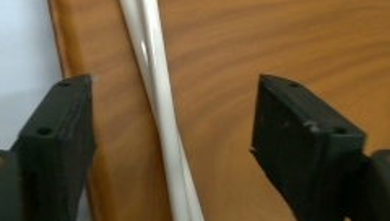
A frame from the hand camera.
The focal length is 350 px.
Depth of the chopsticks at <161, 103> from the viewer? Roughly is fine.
128 millimetres or so.

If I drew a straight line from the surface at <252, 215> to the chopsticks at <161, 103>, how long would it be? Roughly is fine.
I'd say 53 millimetres.

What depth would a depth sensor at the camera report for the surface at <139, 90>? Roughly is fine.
It's roughly 134 millimetres from the lens.

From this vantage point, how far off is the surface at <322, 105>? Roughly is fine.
I'd say 88 millimetres.

